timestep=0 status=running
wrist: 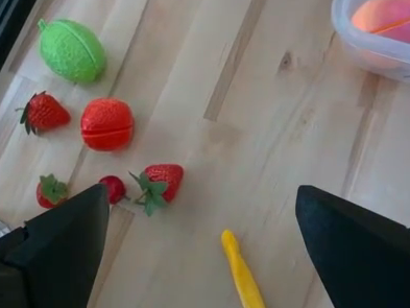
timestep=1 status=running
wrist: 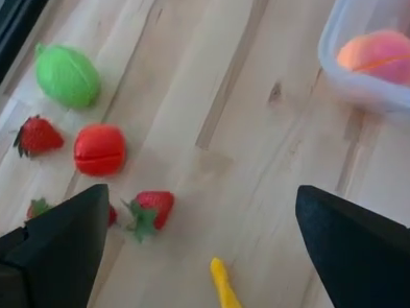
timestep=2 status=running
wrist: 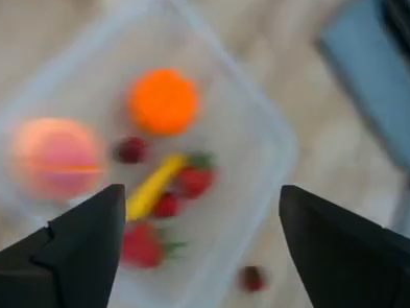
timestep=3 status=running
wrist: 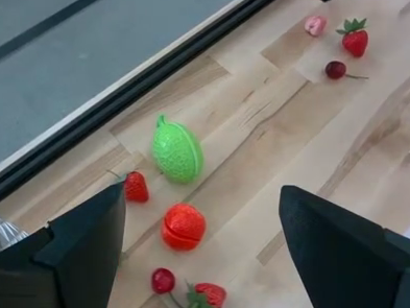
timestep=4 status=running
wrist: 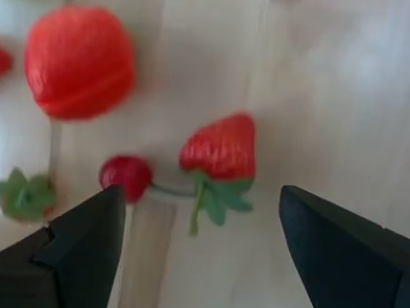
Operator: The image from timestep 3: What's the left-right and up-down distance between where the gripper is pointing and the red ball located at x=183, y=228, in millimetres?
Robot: 1 millimetre to the left, then 130 millimetres down
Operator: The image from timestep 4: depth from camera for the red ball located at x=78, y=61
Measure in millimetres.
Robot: 124 millimetres
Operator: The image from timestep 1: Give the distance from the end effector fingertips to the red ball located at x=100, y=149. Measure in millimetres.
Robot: 176 millimetres
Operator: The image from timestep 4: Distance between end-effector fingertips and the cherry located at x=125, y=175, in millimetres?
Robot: 49 millimetres
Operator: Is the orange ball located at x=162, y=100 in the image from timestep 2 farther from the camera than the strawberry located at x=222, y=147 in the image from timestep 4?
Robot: Yes
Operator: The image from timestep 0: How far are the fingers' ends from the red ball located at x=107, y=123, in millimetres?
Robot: 173 millimetres
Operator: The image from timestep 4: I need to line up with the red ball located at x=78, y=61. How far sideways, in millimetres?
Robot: 45 millimetres to the left
